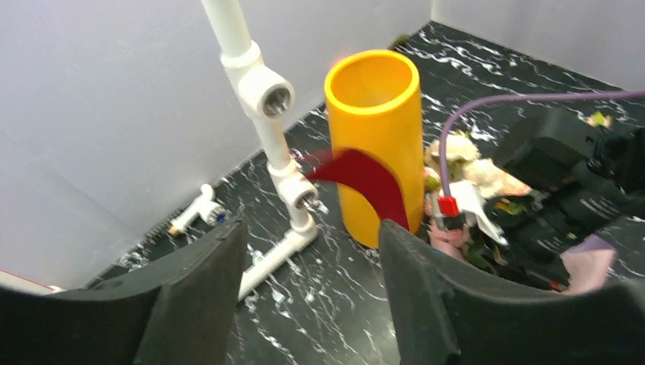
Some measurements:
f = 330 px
The distance from the camera to the surface at <325, 27> is 61.2 cm.
The z-distance from the camera to the surface at <540, 160> is 28.7 cm.
The surface at <462, 282> sits 7.8 cm from the camera.
The surface at <348, 55> lies at roughly 69.2 cm from the camera.
The depth gap between the surface at <404, 72> and the farther surface at <167, 42> is 12.4 cm.
From the viewpoint of this photo, the surface at <455, 78> is 66.7 cm away.
